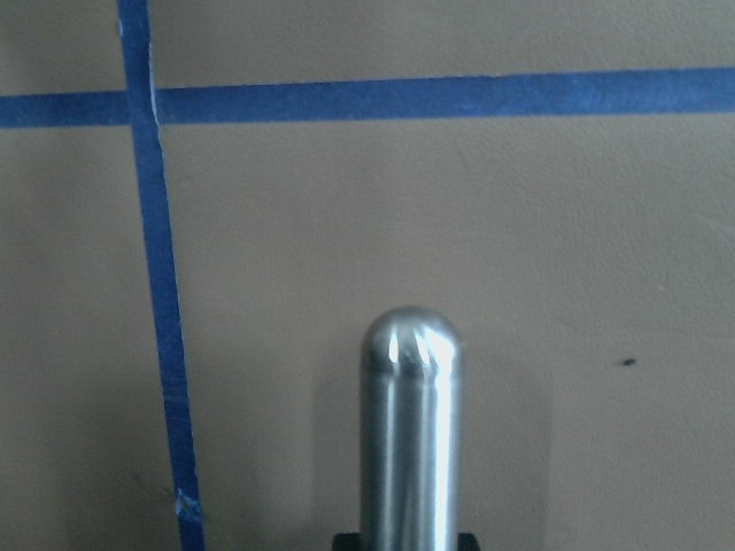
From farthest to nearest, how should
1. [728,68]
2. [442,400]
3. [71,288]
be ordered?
[71,288], [442,400], [728,68]

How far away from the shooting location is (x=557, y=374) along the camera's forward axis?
14.6 centimetres

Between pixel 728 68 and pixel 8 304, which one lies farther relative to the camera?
pixel 8 304

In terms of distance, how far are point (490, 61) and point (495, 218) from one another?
0.127 feet

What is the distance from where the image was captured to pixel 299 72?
0.468 ft

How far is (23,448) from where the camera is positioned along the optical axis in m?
0.201

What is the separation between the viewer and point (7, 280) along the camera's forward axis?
18.4 centimetres

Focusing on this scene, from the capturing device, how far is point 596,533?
15.4cm

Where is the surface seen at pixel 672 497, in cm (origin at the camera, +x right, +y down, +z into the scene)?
(8.4, 6.0, 14.6)

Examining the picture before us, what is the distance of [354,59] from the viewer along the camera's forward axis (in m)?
0.139

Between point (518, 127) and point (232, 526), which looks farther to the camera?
point (232, 526)

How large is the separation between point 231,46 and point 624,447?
0.153 m

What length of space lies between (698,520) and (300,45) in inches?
6.63

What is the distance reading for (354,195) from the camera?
147 mm

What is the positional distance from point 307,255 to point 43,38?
0.102m

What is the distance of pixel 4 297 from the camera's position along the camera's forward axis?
0.610 ft

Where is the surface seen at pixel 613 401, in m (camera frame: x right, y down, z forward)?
(0.066, 0.033, 0.144)

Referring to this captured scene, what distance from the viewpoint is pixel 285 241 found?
155 mm

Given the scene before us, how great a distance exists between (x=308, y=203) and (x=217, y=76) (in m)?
0.043

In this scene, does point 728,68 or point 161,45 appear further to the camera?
point 161,45

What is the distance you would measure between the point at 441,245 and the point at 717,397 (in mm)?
81

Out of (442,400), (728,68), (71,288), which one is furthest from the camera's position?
(71,288)

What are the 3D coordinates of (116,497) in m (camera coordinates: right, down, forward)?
(-0.092, 0.081, 0.196)
